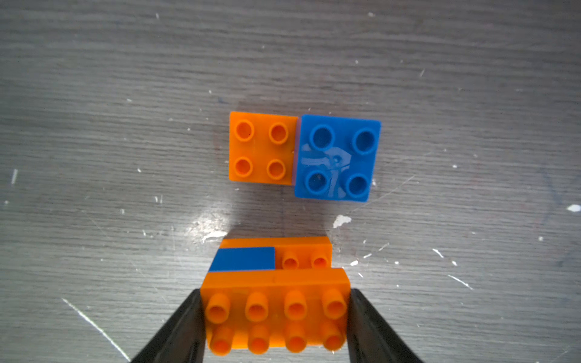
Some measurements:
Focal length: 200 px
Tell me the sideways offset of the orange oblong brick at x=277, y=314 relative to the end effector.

Left by 0.002 m.

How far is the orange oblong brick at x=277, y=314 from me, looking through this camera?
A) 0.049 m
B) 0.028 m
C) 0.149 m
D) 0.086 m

D) 0.086 m

